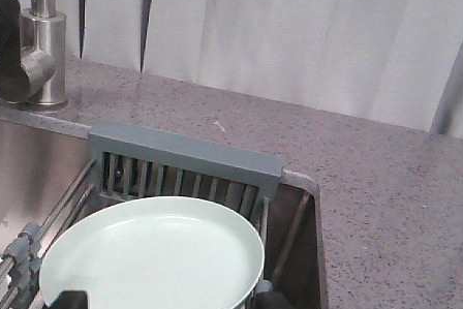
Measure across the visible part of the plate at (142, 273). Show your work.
Physical size ≈ 17.7 cm
Edge pixels: (42, 293), (263, 251)
Apparent size = √((263 − 42)² + (293 − 251)²) = 225 px
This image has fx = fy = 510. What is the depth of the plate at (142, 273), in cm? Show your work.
Depth = focal length × physical size / apparent size = 510 × 17.7 / 225 = 40.1 cm
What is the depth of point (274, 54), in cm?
62.1
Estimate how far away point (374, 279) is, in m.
0.38
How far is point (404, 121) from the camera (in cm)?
63.3
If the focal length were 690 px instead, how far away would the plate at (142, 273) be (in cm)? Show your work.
Depth = focal length × physical size / apparent size = 690 × 17.7 / 225 = 54.3 cm
